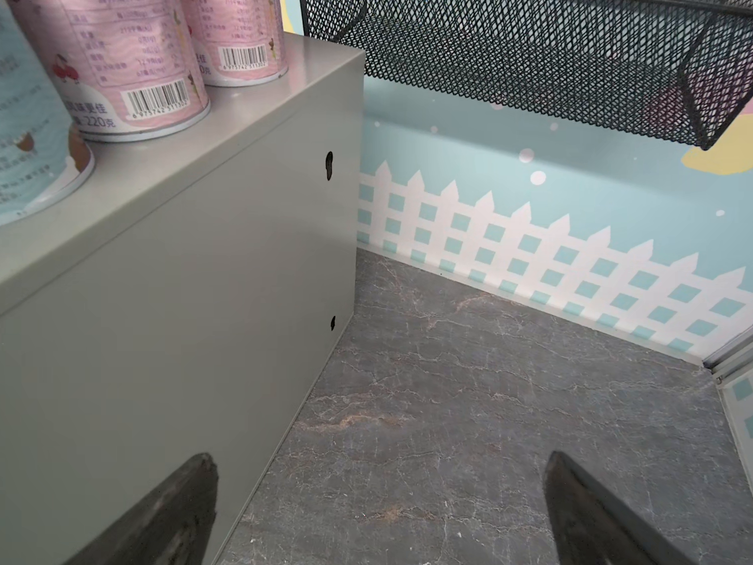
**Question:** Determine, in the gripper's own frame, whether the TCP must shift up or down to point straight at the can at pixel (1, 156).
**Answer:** Up.

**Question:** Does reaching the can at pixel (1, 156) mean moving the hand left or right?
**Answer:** Left.

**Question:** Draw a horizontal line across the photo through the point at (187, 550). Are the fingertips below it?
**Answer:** No.

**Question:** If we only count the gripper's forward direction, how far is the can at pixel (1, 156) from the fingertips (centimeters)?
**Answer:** 5.9 centimeters.

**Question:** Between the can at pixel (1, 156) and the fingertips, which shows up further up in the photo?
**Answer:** The can at pixel (1, 156).

